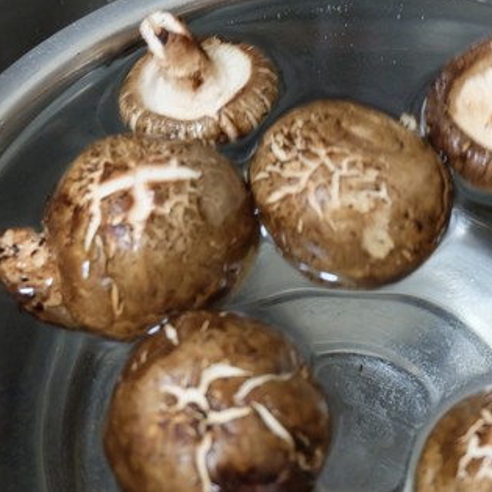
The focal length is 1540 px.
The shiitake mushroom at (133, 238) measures 4.2 cm across.
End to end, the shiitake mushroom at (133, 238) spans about 5.9 cm.
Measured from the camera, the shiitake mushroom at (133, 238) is 34.0 cm away.
